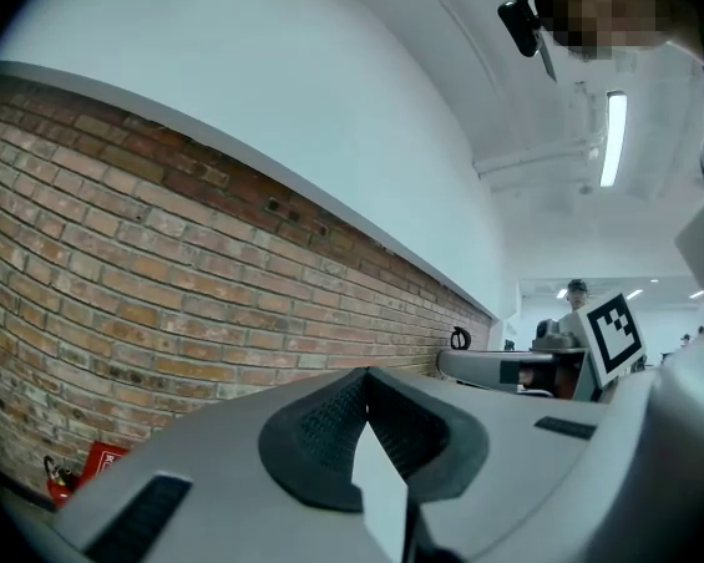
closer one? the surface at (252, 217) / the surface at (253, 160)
surface at (253, 160)
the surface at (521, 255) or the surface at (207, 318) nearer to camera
surface at (207, 318)
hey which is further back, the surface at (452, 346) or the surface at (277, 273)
surface at (452, 346)
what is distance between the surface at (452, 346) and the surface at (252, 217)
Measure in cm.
136.6
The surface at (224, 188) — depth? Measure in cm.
44.9
